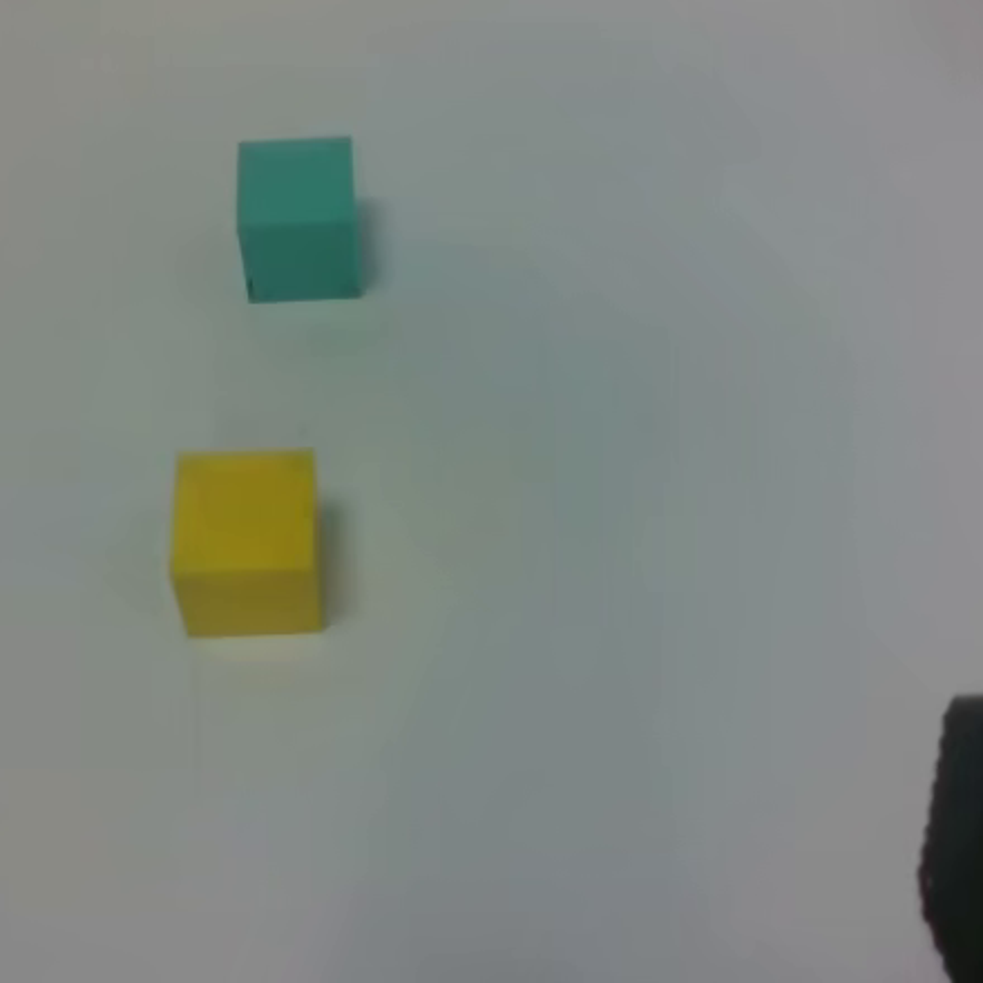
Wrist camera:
### gripper aperture needed for the yellow cube @ (244, 508), in m? No need to be exact.
0.04

### width of the teal cube @ (300, 240), in m? No need to be exact.
0.04

### How long is the teal cube @ (300, 240), in m? No need to be exact.
0.05

### So which is further, the teal cube @ (300, 240) or the yellow cube @ (244, 508)?
teal cube

